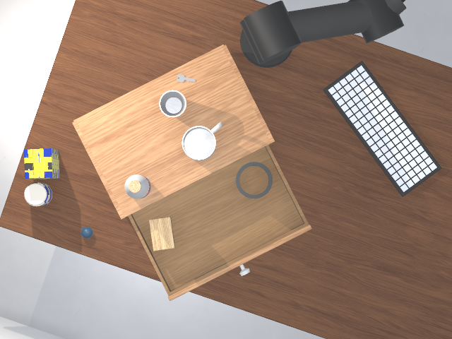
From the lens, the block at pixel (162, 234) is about four hundred fifty-five centimetres away.
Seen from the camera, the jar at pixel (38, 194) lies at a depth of four hundred sixty centimetres.
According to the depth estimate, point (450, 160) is four hundred seventy-four centimetres from the camera.
